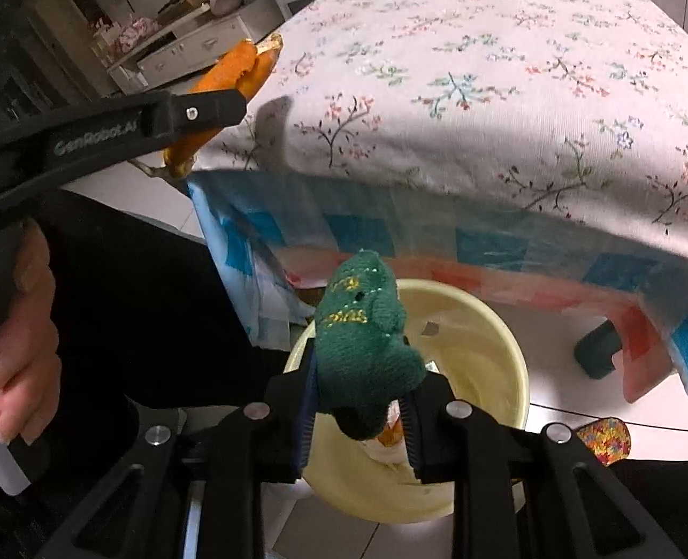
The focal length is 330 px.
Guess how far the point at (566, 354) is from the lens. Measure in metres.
Somewhere near 0.414 m.
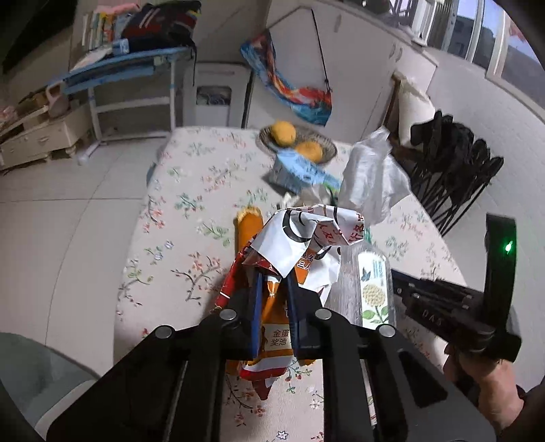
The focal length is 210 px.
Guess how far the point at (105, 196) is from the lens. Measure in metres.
Somewhere near 0.739 m.
